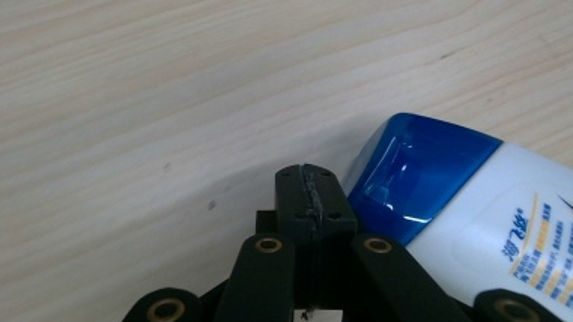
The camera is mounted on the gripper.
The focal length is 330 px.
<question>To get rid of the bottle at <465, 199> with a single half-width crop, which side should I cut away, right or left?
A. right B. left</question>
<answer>A</answer>
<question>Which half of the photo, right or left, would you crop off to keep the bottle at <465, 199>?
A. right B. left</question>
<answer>B</answer>
